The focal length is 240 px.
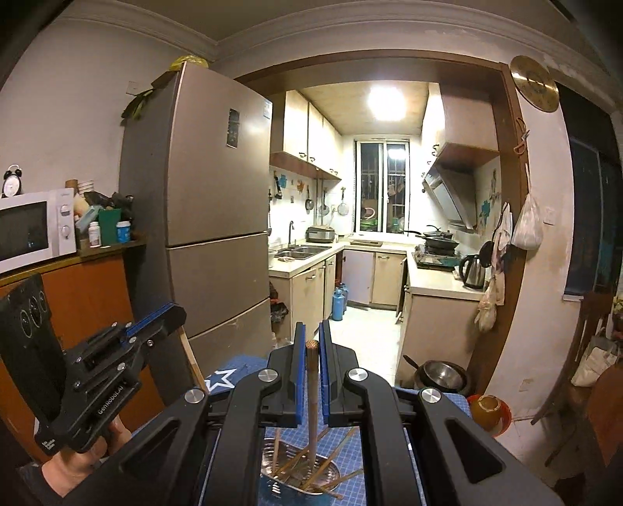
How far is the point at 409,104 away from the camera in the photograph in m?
1.789

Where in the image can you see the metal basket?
[300,466]

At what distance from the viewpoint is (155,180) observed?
27.12 inches

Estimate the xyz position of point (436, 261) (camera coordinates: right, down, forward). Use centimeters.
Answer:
(100.7, -3.1, 172.9)

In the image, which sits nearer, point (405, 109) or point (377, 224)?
point (405, 109)

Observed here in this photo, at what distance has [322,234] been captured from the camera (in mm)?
3013

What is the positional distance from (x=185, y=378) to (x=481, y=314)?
1.488 meters

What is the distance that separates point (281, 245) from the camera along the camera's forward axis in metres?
2.530

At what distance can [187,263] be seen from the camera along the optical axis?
0.762 m

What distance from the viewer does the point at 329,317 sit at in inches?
105.46

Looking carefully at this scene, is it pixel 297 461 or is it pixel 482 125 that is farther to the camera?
pixel 482 125

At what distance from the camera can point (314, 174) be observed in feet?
9.027

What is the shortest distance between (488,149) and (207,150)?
4.778ft

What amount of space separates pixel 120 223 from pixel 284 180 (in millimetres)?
2029

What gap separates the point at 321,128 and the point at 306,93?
50.5 centimetres

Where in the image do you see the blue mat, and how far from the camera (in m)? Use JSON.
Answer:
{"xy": [351, 443], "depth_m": 0.421}

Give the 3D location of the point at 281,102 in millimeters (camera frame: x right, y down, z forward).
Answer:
(-225, -1283, 1564)

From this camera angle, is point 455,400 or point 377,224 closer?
point 455,400

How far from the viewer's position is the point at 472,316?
3.940 feet
